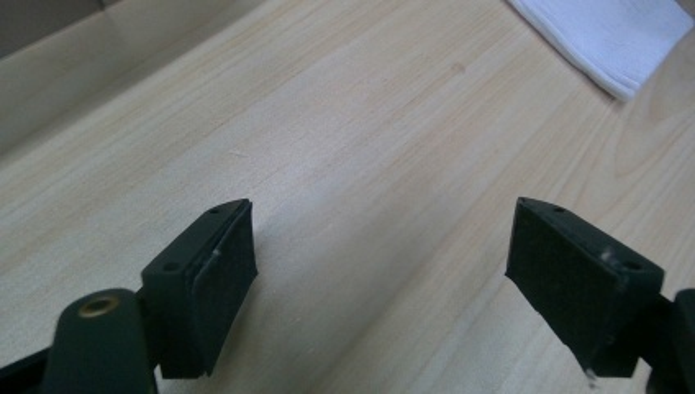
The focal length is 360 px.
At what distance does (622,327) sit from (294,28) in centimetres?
14.1

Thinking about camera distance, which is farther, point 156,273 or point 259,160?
point 259,160

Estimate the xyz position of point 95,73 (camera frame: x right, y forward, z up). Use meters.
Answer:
(-0.087, 0.121, 0.043)

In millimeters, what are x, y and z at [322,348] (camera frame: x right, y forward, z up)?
(-8, 109, -46)

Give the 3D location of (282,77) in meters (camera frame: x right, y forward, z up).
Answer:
(-0.025, 0.136, 0.045)

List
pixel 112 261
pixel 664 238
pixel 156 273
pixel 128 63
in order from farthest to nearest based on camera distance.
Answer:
pixel 664 238 → pixel 128 63 → pixel 112 261 → pixel 156 273

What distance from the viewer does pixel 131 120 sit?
0.389 ft

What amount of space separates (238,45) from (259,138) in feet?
0.133

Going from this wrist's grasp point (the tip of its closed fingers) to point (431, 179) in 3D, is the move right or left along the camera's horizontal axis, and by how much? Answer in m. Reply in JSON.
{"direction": "right", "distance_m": 0.022}

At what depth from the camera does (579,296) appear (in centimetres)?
7.1

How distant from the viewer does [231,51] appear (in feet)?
0.442

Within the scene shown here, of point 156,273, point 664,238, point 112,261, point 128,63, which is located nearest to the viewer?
point 156,273

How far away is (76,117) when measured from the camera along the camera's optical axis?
11.5 centimetres

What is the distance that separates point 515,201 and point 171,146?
0.128 meters

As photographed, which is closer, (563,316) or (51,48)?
(563,316)

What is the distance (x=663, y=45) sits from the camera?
0.187 m

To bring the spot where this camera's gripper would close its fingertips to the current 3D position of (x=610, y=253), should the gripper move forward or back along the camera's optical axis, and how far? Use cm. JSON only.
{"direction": "back", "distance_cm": 4.6}

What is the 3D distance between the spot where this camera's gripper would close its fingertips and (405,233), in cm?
1.7

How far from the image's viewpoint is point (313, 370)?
10.7 centimetres

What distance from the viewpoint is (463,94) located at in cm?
15.1

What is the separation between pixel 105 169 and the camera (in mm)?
112

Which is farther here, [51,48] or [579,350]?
[51,48]

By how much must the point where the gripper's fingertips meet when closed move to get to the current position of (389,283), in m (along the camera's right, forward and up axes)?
(0.004, 0.006, -0.021)

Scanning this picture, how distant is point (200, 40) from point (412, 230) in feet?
0.348

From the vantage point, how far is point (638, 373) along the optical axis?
0.113 metres

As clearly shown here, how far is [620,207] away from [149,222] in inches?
7.09
